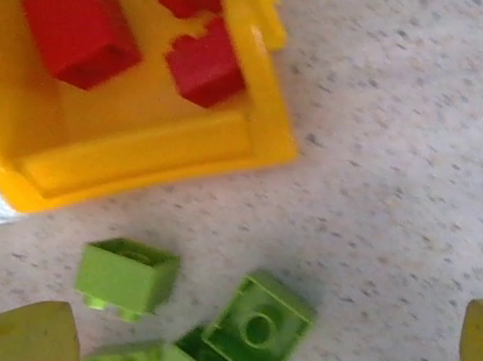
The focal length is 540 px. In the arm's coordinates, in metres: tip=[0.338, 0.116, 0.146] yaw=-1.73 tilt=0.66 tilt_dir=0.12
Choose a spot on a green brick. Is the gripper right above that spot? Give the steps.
Green brick: pixel (265, 322)
Spot straight below the gripper: (334, 266)
Offset right in the image ~ -0.025 m
Offset up in the image ~ -0.019 m
Image right, in the arm's axes = (cos(yaw), sin(yaw)) = (cos(-1.73), sin(-1.73)) = (-0.159, -0.987)
Image up, in the arm's axes = (-sin(yaw), cos(yaw)) = (0.987, -0.159)
Move = offset right * image right + offset up * image up = -0.025 * (-0.159, -0.987) + (-0.019) * (0.987, -0.159) = (-0.015, 0.028) m
New position = tip + move = (0.338, 0.116) + (-0.015, 0.028) = (0.323, 0.144) m
Length of the move = sqrt((-0.015)**2 + 0.028**2) = 0.032 m
Lined up (within 0.02 m)? 0.032 >= 0.02, so no
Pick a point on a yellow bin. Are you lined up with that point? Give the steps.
Yellow bin: pixel (96, 153)
Spot straight below the gripper: (334, 266)
Offset right in the image ~ -0.084 m
Offset up in the image ~ 0.044 m
Image right, in the arm's axes = (cos(yaw), sin(yaw)) = (cos(-1.73), sin(-1.73)) = (-0.159, -0.987)
Image up, in the arm's axes = (-sin(yaw), cos(yaw)) = (0.987, -0.159)
Move = offset right * image right + offset up * image up = -0.084 * (-0.159, -0.987) + 0.044 * (0.987, -0.159) = (0.057, 0.076) m
New position = tip + move = (0.338, 0.116) + (0.057, 0.076) = (0.395, 0.192) m
Length of the move = sqrt(0.057**2 + 0.076**2) = 0.095 m
Lined up (within 0.02 m)? 0.095 >= 0.02, so no
